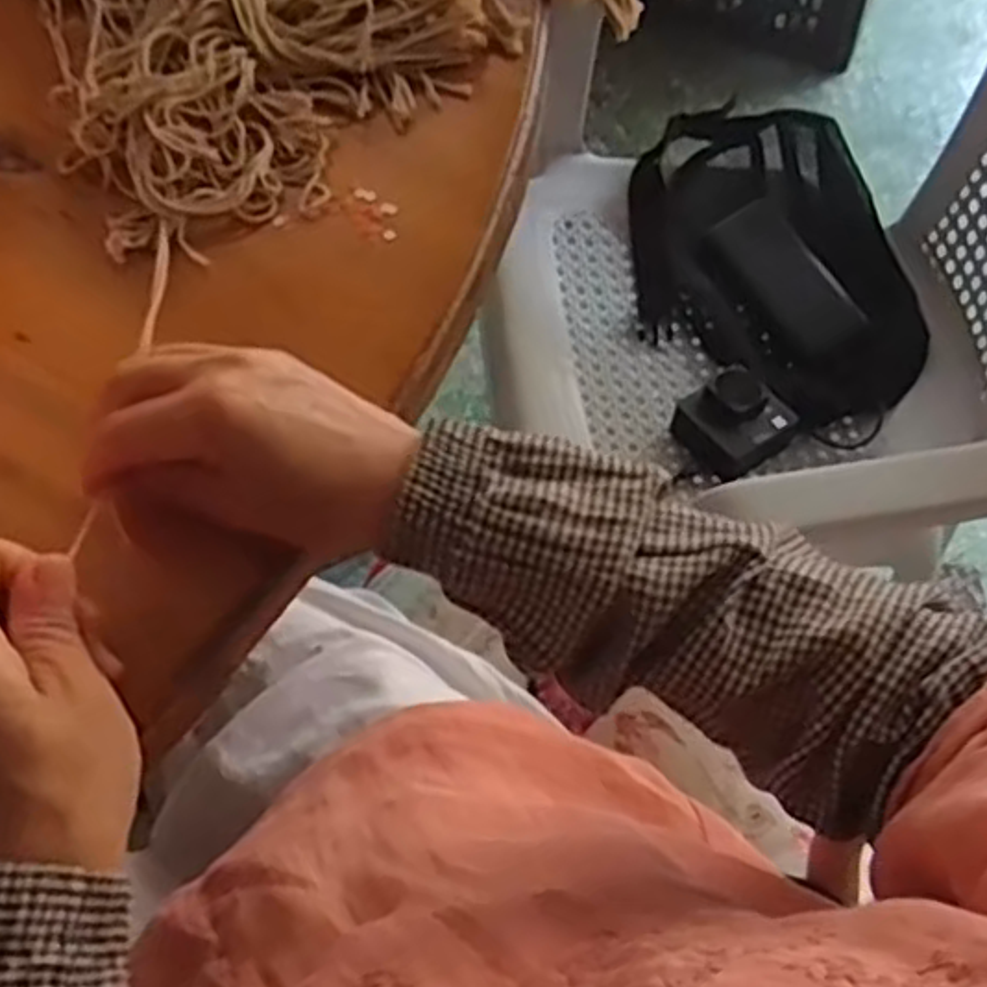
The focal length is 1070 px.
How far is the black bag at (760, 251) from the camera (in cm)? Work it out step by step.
Opposite edges: (813, 111), (813, 434)
Real size ≈ 27.8 cm
Apparent size = 434 - 111 = 323 px
Distance = focal length × real size / apparent size = 1070 × 27.8 / 323 = 92.1 cm
